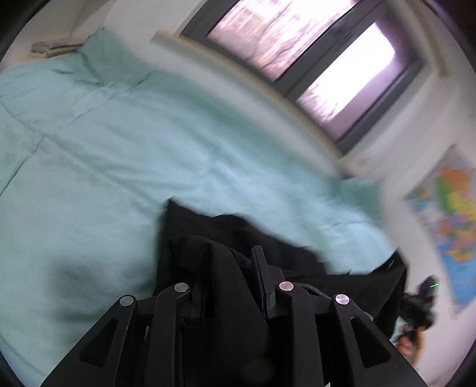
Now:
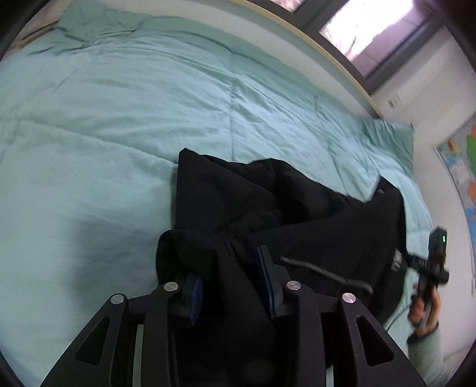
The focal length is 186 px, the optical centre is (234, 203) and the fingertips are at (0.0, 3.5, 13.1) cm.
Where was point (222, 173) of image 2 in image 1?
[196, 220]
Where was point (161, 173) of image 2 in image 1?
[149, 214]
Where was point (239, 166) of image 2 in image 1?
[206, 218]
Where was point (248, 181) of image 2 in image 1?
[216, 228]
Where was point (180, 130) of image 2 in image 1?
[168, 184]
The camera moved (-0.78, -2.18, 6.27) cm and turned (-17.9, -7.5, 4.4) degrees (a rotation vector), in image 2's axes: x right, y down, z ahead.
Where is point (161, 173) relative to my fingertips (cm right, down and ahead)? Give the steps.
Same point in image 1: (149, 214)
Lens distortion: too large to triangulate
Depth by eye ≈ 18.2 cm
Right of the camera ≈ -7.7 cm
Down from the camera ≈ -3.2 cm
From the fingertips = (right, down, depth) − fingertips = (-7.7, -3.2, 18.2) − (0.0, 3.5, 13.1) = (-7.7, -6.7, 5.1) cm
Would the fingertips close on that exact spot? no
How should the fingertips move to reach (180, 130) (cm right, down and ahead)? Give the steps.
Same point in image 1: (168, 184)
Lens distortion: small
Corrected for the turn = (168, 184) rotated by (17.9, 7.5, -4.4) degrees = (187, 128)
Disparity in x = 187 − 180 = 7 px, too small to triangulate
Depth by eye ≈ 22.0 cm
Right of the camera ≈ -7.0 cm
Down from the camera ≈ -9.5 cm
From the fingertips = (right, down, depth) − fingertips = (-7.0, -9.5, 22.0) − (0.0, 3.5, 13.1) = (-7.0, -13.0, 8.9) cm
Would the fingertips close on that exact spot? no
